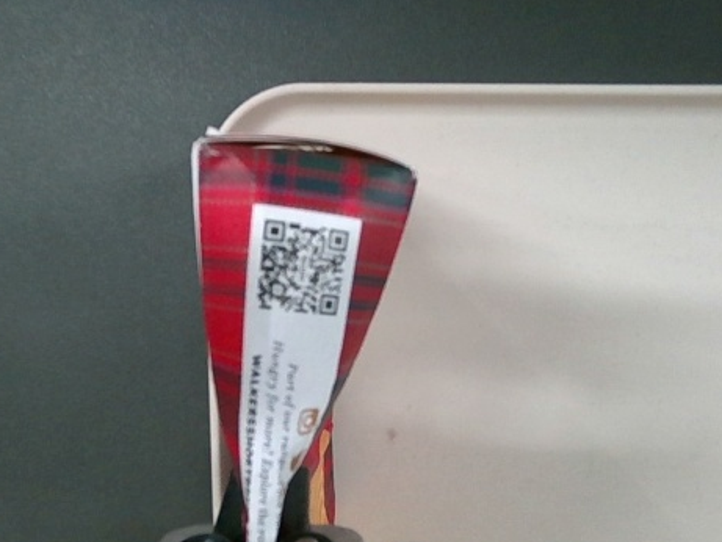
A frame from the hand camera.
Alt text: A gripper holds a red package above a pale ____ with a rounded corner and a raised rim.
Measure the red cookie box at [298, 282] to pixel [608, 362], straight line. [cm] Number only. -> 16.8
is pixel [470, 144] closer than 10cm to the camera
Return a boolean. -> false
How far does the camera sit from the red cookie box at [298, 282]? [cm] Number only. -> 10.8
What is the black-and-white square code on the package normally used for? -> It is normally scanned with a phone or other camera to open a link or information.
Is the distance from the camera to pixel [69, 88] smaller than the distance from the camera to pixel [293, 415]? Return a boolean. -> false
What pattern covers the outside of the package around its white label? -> It has a tartan plaid pattern of crossing dark and light lines on red.
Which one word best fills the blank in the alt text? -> tray
